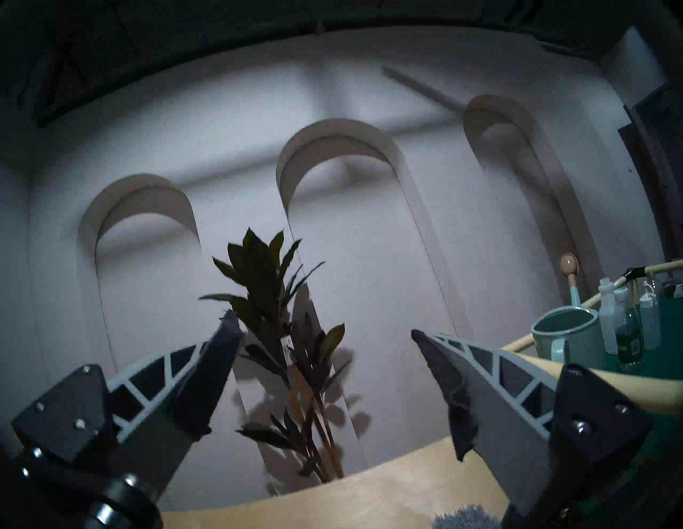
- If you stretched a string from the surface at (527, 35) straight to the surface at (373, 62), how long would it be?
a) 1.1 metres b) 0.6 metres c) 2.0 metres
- c
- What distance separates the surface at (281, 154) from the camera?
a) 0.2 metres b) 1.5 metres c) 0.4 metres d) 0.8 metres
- b
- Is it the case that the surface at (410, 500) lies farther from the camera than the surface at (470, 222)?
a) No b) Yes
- a
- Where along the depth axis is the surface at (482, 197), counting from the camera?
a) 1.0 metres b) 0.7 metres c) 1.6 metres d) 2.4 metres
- c
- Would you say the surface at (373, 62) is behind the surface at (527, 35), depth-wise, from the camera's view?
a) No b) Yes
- a
